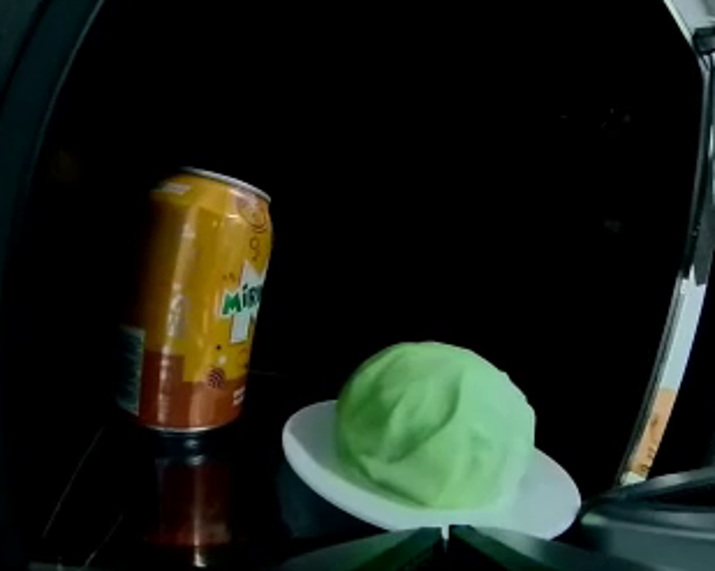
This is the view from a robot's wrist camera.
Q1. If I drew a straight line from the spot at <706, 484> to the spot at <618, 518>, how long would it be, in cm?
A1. 3.7cm

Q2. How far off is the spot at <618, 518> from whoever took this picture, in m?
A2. 0.090m

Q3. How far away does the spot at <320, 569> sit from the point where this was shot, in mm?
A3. 62mm

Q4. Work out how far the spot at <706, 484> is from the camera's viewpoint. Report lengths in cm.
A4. 6.9cm

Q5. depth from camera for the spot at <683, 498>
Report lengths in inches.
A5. 2.9in

